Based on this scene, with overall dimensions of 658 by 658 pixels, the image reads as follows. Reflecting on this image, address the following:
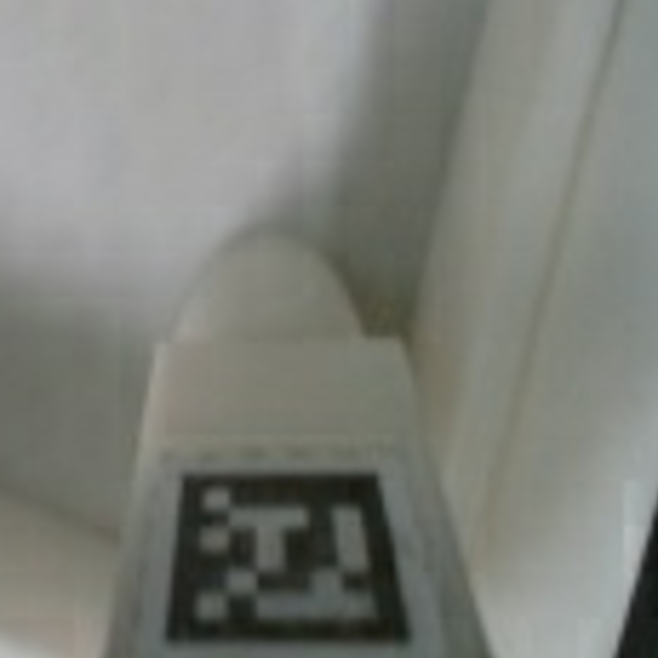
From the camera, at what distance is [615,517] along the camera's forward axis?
12.3 centimetres

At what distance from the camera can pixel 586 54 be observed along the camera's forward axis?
112 millimetres

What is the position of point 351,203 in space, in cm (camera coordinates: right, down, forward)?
(0.3, -1.1, 13.7)

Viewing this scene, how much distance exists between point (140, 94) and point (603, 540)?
0.238 ft

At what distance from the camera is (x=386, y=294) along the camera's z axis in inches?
5.48

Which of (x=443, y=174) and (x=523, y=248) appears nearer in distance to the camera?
(x=523, y=248)

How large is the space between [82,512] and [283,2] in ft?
0.17

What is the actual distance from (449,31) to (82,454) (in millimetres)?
65

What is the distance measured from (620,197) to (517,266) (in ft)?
0.04

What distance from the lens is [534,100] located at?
0.11 m

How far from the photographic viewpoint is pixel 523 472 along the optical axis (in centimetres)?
12.1

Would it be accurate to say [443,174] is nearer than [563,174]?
No

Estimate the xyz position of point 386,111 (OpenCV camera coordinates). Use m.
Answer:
(0.008, -0.018, 0.135)

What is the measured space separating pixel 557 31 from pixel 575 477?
0.107 feet

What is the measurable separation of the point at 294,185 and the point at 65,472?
43 mm

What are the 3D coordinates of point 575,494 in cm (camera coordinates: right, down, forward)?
(3.2, 1.2, 12.2)

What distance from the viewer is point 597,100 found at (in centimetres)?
11.4

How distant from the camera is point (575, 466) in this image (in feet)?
0.40

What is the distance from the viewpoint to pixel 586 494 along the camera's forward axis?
0.12 m

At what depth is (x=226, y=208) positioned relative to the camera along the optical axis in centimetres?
13.4
